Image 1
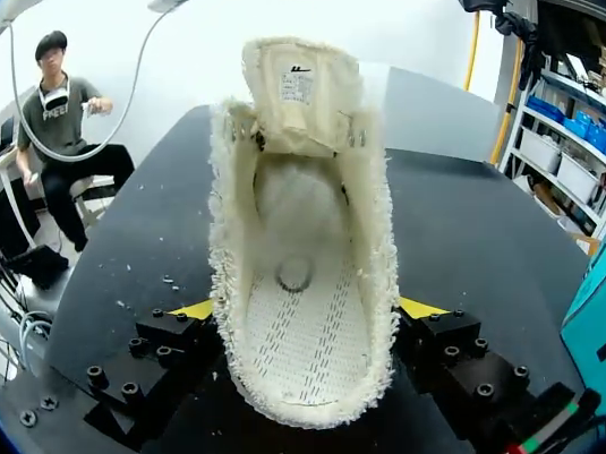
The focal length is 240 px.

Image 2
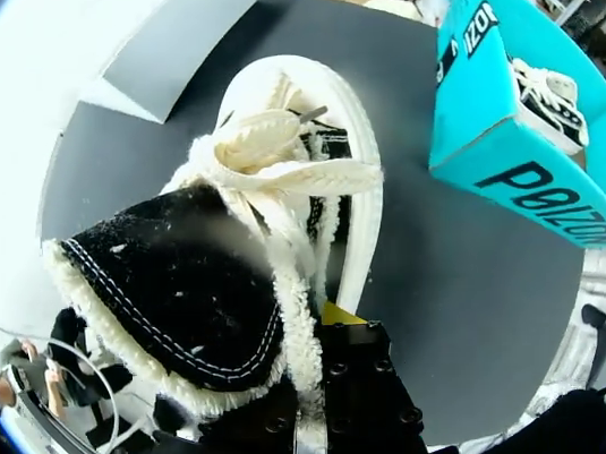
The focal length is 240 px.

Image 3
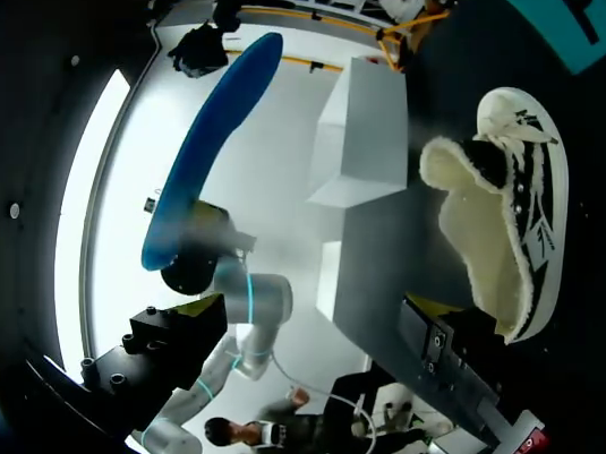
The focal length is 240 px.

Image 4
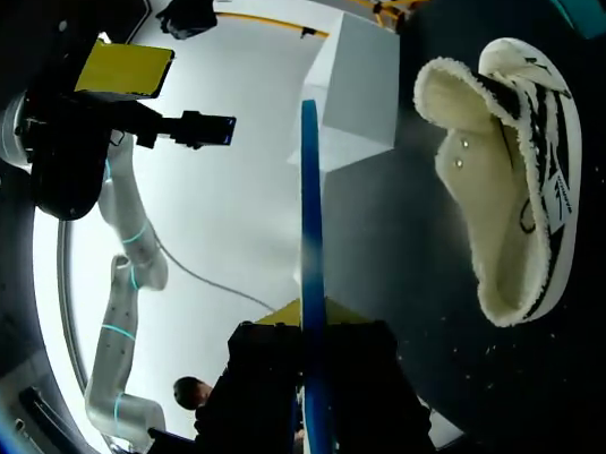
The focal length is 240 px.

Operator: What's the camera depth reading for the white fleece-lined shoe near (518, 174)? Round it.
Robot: around 15 cm
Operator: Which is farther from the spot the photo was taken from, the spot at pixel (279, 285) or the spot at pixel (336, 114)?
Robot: the spot at pixel (279, 285)
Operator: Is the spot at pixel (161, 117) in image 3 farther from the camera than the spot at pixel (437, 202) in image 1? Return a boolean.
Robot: true
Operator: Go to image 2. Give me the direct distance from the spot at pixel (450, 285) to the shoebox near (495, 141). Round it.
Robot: around 18 cm
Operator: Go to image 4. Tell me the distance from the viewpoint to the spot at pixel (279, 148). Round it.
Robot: around 159 cm
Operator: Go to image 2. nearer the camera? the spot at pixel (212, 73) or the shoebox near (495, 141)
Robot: the shoebox near (495, 141)
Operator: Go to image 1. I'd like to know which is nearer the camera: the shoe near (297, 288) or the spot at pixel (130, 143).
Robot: the shoe near (297, 288)
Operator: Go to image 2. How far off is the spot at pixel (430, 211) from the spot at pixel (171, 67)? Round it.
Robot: around 39 cm
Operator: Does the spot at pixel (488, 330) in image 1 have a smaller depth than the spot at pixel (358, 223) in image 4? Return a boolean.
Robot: true
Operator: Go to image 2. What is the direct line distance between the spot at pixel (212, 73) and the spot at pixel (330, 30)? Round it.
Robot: around 19 cm
